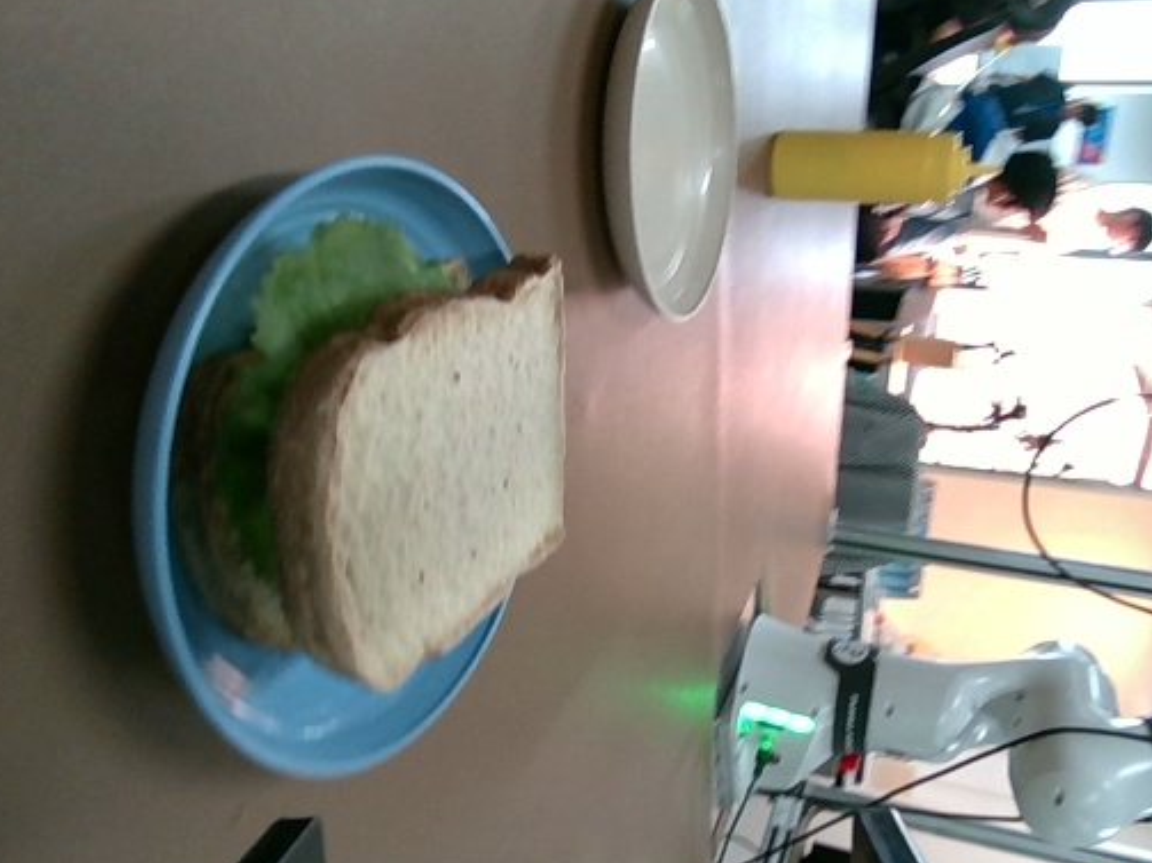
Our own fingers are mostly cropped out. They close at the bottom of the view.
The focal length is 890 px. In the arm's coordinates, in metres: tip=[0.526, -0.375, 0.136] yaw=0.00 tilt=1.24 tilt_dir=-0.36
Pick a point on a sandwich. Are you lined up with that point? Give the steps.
Sandwich: at (427, 500)
Spot straight below the gripper: (21, 679)
Gap right in the picture ~ 0.077 m
Gap up in the picture ~ 0.023 m
Picture right, in the arm's axes = (cos(yaw), sin(yaw)) = (cos(0.00), sin(0.00)) = (1.000, 0.000)
Picture up, in the arm's axes = (-sin(yaw), cos(yaw)) = (0.000, 1.000)
Move = gap right * picture right + gap up * picture up = 0.077 * (1.000, 0.000) + 0.023 * (0.000, 1.000) = (0.077, 0.023) m
Target = tip + move = (0.526, -0.375) + (0.077, 0.023) = (0.603, -0.352) m
Length of the move = sqrt(0.077**2 + 0.023**2) = 0.080 m
Lined up (within 0.02 m)? 0.080 >= 0.02, so no
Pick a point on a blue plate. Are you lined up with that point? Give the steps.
Blue plate: at (255, 706)
Spot straight below the gripper: (21, 679)
Gap right in the picture ~ 0.053 m
Gap up in the picture ~ -0.044 m
Picture right, in the arm's axes = (cos(yaw), sin(yaw)) = (cos(0.00), sin(0.00)) = (1.000, 0.000)
Picture up, in the arm's axes = (-sin(yaw), cos(yaw)) = (0.000, 1.000)
Move = gap right * picture right + gap up * picture up = 0.053 * (1.000, 0.000) + (-0.044) * (0.000, 1.000) = (0.053, -0.044) m
Target = tip + move = (0.526, -0.375) + (0.053, -0.044) = (0.579, -0.419) m
Length of the move = sqrt(0.053**2 + (-0.044)**2) = 0.069 m
Lined up (within 0.02 m)? 0.069 >= 0.02, so no
